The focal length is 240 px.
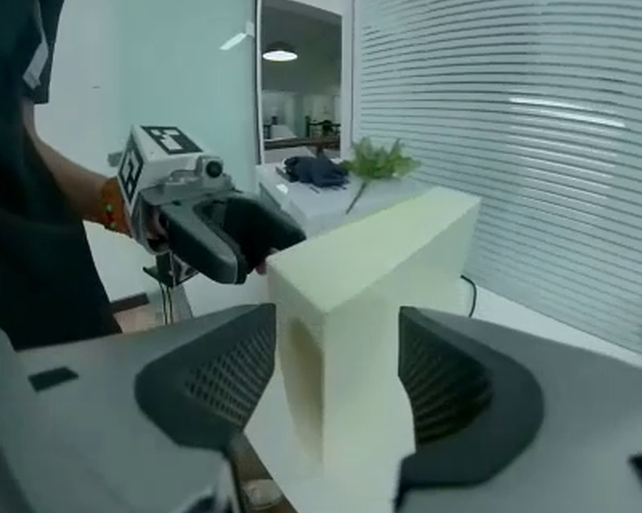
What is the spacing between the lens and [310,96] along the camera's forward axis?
177.7 cm

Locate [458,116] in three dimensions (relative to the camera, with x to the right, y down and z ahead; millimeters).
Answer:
(339, -328, 470)

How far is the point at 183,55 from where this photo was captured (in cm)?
94.8

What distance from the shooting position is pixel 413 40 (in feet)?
1.525

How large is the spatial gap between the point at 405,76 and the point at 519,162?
392 mm

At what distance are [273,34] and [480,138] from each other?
5.757 feet

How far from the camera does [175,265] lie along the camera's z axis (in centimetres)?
22.6

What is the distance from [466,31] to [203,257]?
700 millimetres

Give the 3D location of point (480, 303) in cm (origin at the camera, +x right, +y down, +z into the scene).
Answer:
(38.1, 13.2, 53.5)

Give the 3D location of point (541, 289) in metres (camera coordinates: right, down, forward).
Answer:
(0.496, 0.105, 0.446)

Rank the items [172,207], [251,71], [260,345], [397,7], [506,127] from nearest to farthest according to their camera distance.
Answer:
[260,345] → [172,207] → [506,127] → [397,7] → [251,71]

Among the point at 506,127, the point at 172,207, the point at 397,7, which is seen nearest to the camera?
the point at 172,207

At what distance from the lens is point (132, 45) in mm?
763

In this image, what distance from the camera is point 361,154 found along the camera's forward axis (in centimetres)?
53.2

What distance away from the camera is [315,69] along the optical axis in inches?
65.77

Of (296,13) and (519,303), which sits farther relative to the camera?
(296,13)

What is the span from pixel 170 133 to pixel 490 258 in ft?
2.224

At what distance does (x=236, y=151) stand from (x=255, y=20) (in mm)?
885

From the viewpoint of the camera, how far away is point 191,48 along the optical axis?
953mm

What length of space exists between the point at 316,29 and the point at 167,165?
2225 mm

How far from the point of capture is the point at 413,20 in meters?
0.433

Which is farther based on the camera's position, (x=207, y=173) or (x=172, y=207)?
(x=207, y=173)

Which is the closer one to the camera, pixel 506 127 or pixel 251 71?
pixel 506 127
